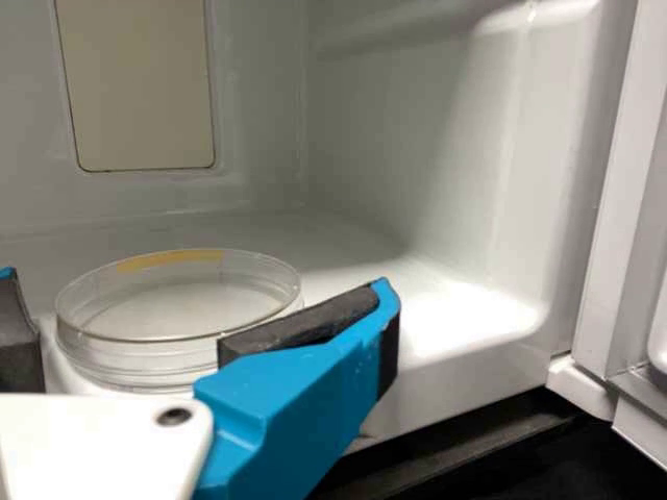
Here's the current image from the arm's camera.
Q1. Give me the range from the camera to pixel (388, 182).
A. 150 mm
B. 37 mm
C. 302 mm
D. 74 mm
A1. C

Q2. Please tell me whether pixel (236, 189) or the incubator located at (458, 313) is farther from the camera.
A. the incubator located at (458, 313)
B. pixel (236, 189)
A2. B

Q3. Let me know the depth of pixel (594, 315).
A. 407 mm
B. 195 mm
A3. B

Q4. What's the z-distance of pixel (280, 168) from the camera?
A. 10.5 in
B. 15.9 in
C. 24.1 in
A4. B

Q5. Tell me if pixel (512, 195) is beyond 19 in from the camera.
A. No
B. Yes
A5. A

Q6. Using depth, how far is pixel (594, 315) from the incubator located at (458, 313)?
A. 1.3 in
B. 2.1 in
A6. B

